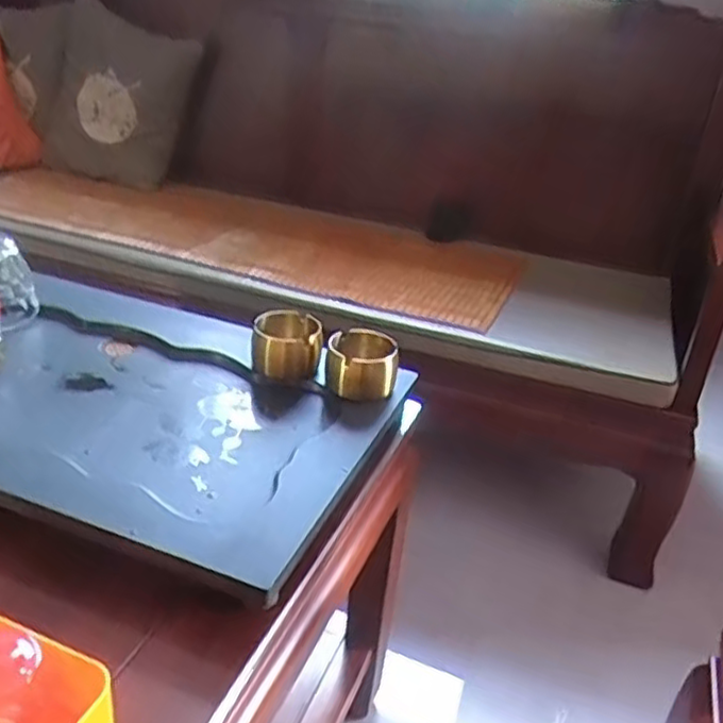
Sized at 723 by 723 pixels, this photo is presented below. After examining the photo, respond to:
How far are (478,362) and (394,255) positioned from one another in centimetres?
37.1

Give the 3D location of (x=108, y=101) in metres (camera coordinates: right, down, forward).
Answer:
(-0.654, -0.673, 1.895)

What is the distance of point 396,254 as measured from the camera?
5.131 feet

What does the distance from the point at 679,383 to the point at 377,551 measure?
614 millimetres

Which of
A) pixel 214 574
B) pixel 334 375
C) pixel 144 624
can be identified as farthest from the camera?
pixel 334 375

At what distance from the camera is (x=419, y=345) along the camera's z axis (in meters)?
1.343

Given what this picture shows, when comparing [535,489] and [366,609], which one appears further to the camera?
[535,489]

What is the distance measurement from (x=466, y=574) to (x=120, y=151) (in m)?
1.417

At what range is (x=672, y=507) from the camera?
128.9 cm

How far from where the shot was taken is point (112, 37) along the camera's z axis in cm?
181.6

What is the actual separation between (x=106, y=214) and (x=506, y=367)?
1034mm

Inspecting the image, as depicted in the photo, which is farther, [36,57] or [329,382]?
[36,57]

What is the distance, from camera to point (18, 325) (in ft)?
2.859

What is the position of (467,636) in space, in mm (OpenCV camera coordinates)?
(193, 500, 1332)

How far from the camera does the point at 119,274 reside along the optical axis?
1531mm

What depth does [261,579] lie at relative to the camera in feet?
1.787

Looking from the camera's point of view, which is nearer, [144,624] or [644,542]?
[144,624]

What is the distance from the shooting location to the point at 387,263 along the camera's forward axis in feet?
5.055

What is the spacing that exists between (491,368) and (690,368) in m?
0.326

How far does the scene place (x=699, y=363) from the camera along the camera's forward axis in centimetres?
121.6

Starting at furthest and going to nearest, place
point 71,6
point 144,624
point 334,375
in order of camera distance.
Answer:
point 71,6 → point 334,375 → point 144,624

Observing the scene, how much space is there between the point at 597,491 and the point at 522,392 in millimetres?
228

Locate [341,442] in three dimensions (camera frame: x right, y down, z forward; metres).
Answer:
(-0.019, 0.079, 0.712)
